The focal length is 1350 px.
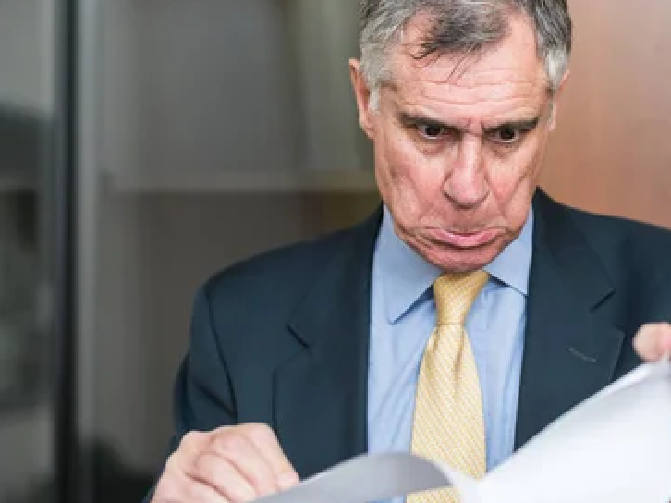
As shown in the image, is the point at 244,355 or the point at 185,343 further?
the point at 185,343

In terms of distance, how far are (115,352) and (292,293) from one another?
1.08 metres

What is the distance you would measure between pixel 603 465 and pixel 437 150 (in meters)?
0.42

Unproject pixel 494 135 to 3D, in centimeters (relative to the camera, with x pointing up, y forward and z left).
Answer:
(12, 138, -16)

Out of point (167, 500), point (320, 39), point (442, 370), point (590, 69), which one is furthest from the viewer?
point (320, 39)

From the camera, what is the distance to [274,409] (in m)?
1.53

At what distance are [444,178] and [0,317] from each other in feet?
5.30

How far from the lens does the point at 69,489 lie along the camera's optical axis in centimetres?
264

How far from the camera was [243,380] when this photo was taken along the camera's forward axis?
155cm

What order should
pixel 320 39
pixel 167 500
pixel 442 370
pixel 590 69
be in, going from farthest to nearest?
pixel 320 39, pixel 590 69, pixel 442 370, pixel 167 500

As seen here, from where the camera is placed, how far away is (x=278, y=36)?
2.66 metres

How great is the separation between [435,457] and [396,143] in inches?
13.0

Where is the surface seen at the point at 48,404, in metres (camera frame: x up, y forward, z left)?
(-0.30, 2.66, 0.56)

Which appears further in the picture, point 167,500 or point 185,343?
point 185,343

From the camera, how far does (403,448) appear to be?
1454mm

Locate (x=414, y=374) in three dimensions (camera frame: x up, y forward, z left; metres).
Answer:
(-0.14, 1.49, -0.09)

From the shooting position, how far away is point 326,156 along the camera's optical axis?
2611 millimetres

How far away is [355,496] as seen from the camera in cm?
104

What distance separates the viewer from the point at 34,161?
2.70 m

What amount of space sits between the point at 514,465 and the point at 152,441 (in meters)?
1.61

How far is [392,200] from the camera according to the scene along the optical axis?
145 cm

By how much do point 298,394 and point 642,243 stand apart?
429mm

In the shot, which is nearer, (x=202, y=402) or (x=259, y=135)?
(x=202, y=402)
